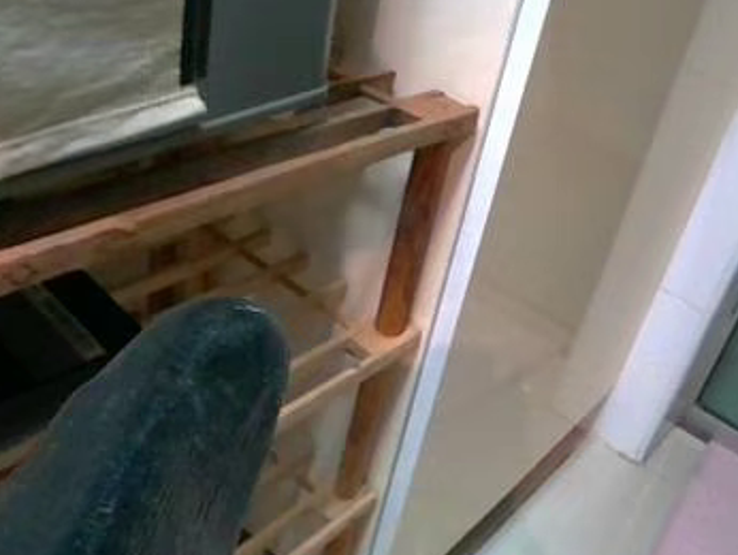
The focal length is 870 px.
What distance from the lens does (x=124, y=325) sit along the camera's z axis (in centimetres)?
49.0

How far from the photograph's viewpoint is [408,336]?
654mm

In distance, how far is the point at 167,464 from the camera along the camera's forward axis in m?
0.072

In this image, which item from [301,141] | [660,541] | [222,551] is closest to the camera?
[222,551]

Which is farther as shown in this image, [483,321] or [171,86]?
[483,321]

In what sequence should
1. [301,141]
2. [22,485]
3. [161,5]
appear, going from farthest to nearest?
1. [301,141]
2. [161,5]
3. [22,485]

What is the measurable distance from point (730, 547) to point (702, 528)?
0.138ft

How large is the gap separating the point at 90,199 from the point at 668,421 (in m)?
1.000

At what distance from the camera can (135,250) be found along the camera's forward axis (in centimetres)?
37.8

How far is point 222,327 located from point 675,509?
45.63 inches

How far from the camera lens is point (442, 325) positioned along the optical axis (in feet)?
2.135

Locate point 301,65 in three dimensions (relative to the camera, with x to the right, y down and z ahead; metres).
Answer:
(-0.033, -0.108, 0.445)

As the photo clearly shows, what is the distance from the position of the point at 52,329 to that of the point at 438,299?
273 mm

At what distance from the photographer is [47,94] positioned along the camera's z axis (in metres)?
0.327

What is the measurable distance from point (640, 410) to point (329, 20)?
2.823 feet

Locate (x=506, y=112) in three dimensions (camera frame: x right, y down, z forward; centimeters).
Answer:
(8.9, -10.6, 54.6)

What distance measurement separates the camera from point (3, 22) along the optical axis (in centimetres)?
30.2

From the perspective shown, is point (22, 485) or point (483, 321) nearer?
point (22, 485)

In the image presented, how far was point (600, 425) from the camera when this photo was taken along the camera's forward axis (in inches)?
46.79

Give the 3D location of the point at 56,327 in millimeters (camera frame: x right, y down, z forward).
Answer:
(-163, 27, 478)

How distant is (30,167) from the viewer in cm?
33.4

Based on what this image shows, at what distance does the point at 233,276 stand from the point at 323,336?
0.265ft

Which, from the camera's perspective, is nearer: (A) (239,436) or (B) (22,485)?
(B) (22,485)
